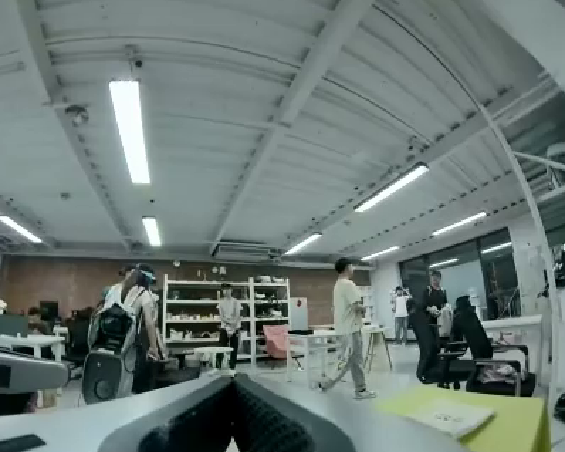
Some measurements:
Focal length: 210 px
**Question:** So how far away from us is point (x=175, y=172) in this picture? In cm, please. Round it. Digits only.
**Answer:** 256

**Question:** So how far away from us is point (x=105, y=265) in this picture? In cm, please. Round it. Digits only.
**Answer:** 373

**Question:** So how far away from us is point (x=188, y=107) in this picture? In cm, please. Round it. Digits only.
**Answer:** 179

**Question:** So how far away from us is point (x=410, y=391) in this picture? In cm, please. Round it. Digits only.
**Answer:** 78

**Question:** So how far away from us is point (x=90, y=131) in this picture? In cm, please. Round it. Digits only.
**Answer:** 162

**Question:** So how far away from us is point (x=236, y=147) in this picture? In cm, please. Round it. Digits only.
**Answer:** 238

